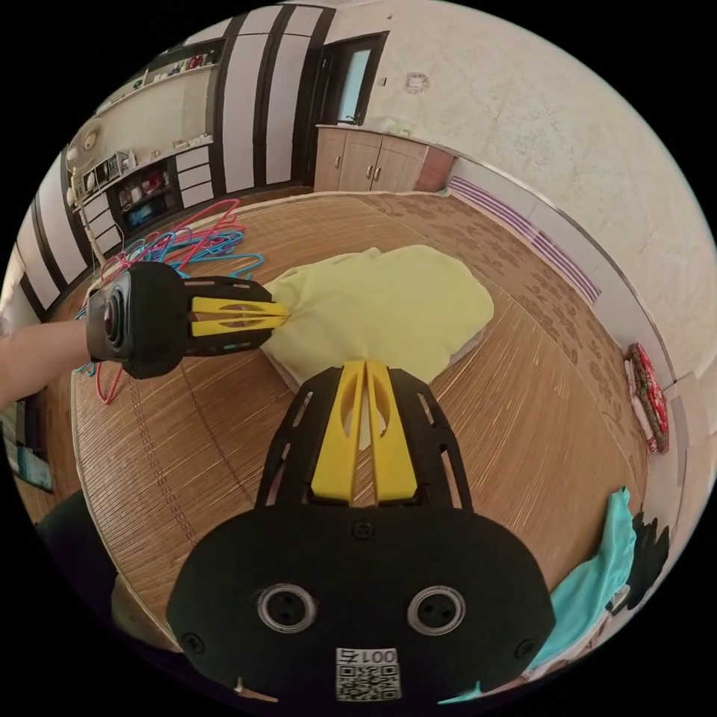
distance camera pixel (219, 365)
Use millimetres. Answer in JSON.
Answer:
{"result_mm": 268}
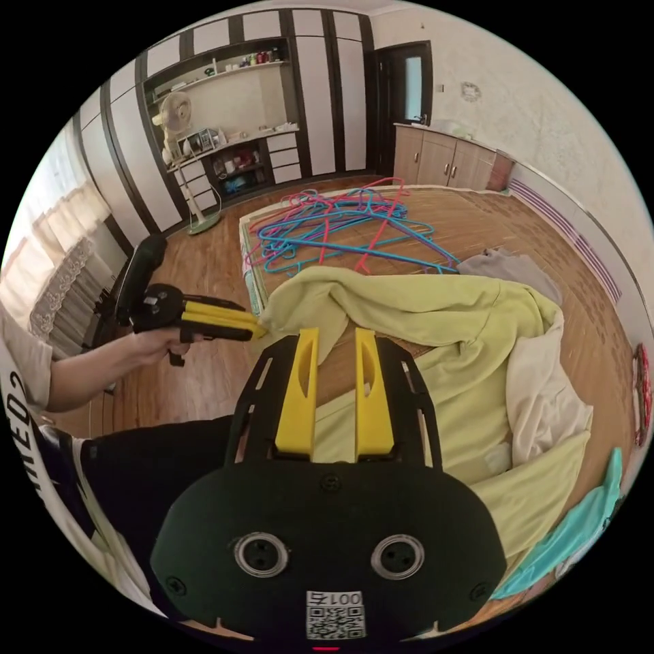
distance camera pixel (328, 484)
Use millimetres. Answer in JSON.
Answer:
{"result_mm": 46}
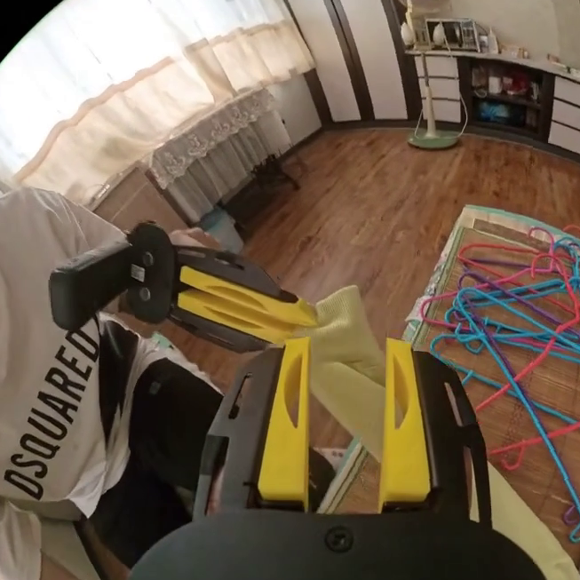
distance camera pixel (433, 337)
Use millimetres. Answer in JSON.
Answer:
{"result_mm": 371}
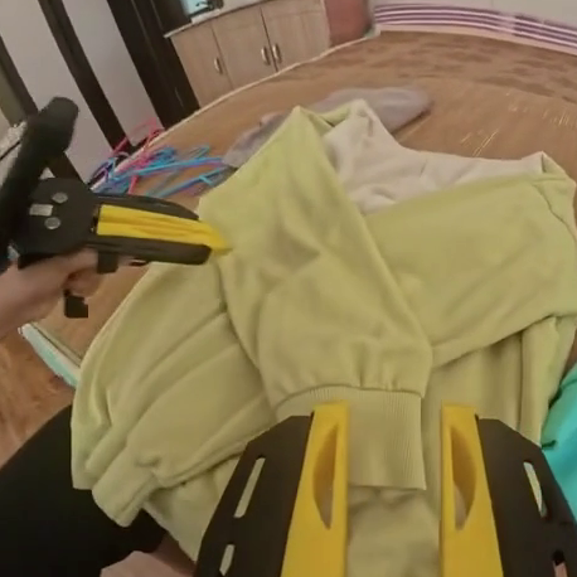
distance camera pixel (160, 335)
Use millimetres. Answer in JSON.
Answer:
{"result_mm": 387}
